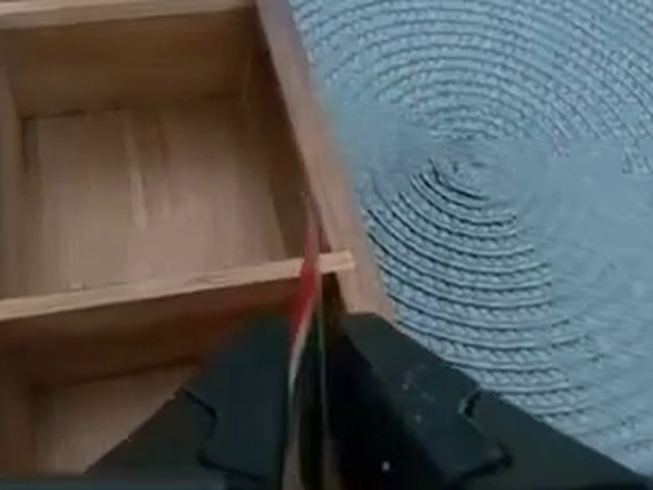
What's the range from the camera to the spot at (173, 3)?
Approx. 17cm.

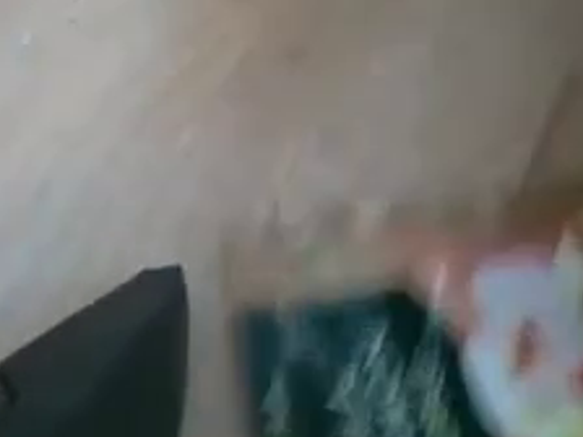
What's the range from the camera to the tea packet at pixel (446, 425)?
Approx. 11cm.

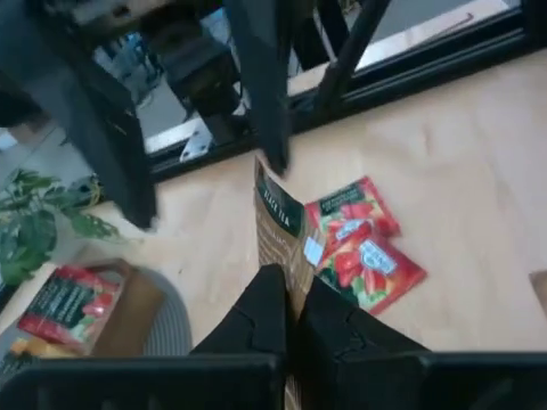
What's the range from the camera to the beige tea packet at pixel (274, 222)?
Approx. 11cm.

